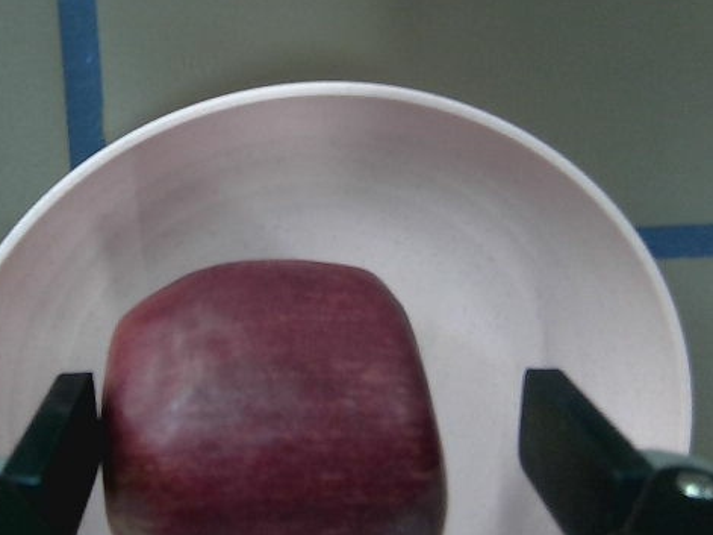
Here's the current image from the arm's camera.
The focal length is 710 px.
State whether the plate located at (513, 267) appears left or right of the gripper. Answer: right
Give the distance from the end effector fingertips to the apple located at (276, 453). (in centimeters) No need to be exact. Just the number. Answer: 4
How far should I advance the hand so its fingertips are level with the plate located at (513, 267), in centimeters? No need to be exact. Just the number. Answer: 4
